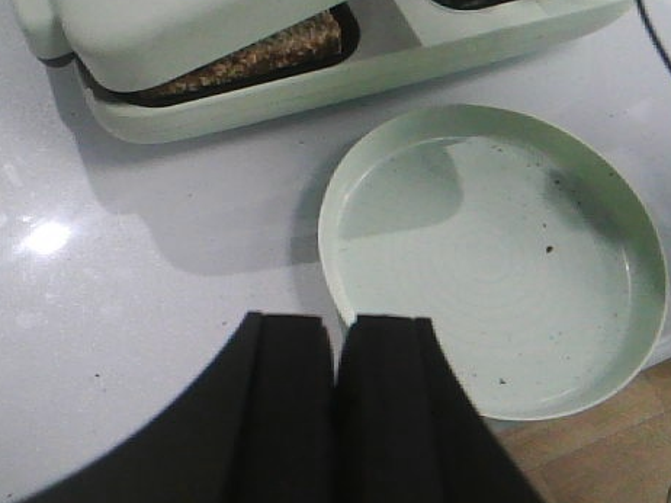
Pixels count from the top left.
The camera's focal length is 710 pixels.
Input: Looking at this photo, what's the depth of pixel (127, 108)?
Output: ~340 millimetres.
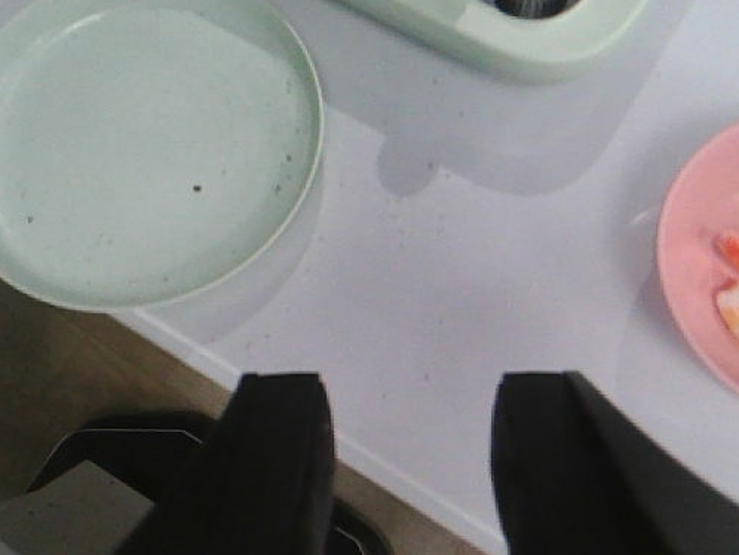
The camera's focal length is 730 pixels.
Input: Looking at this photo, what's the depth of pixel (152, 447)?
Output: ~1053 millimetres.
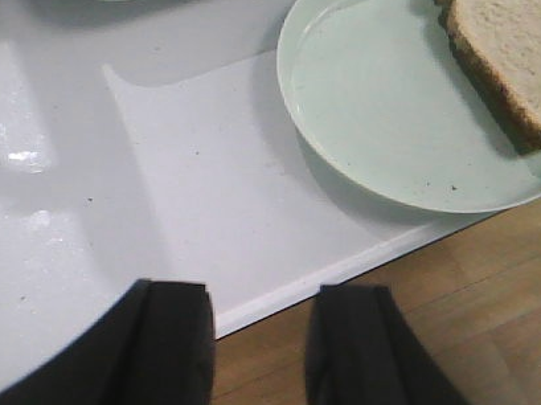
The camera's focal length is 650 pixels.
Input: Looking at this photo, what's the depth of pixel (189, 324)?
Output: ~102 millimetres.
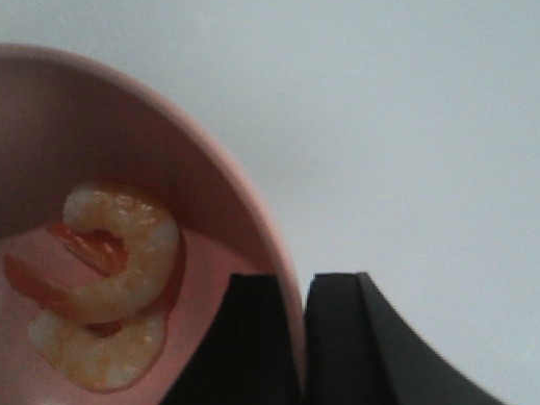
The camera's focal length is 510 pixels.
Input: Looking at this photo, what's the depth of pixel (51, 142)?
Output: ~146 millimetres.
